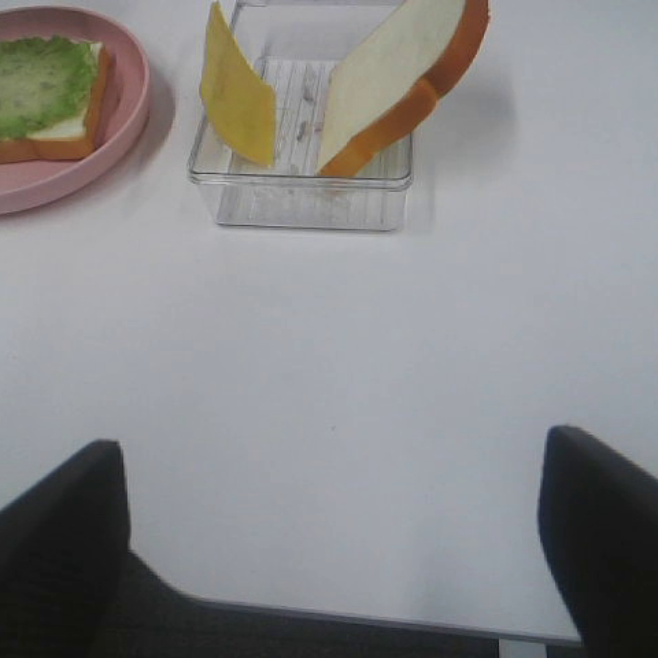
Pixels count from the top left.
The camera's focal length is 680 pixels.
Along the tool axis, the cheese slice located at column 237, row 99 sits beyond the tool tip by 37.6 cm.
In the wrist camera view, aligning the jaws with the cheese slice located at column 237, row 99 takes a move of 5.0 cm left and 3.7 cm up.
